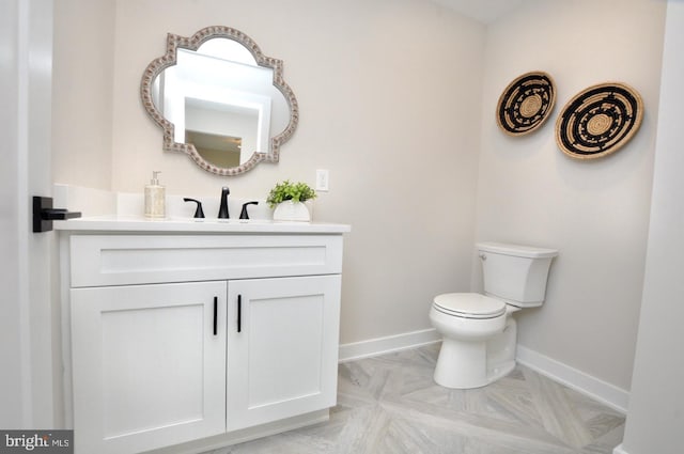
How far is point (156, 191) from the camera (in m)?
1.32
